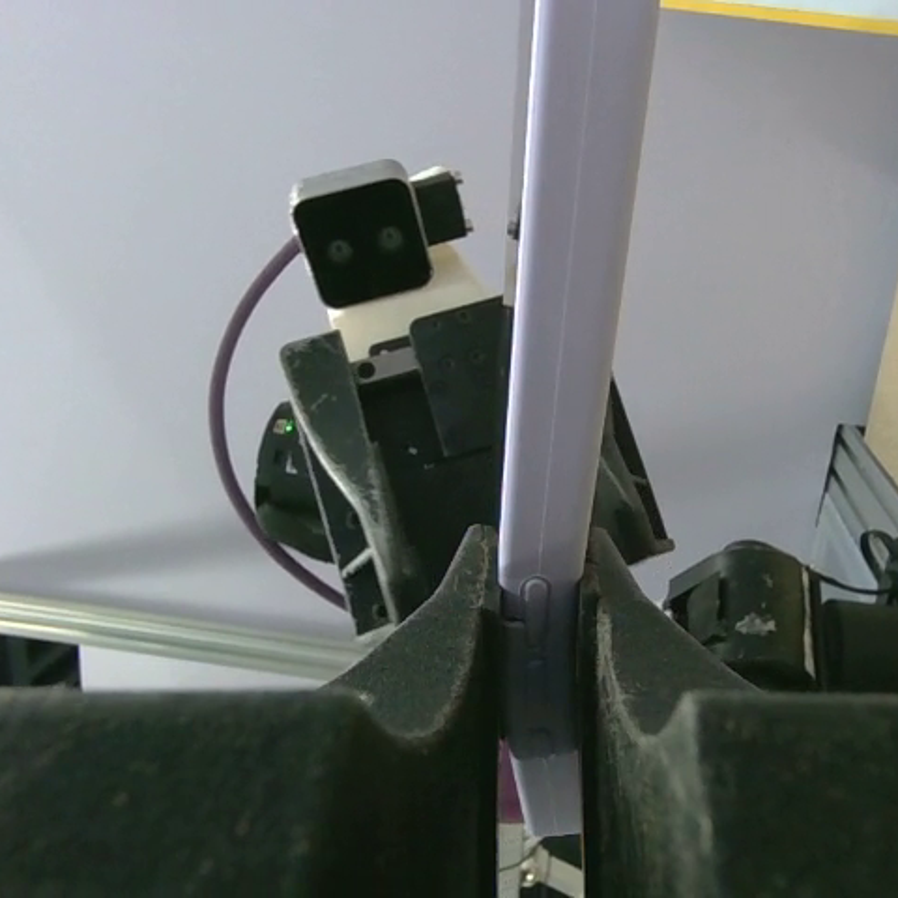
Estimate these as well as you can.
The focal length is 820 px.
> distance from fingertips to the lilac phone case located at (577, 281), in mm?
68
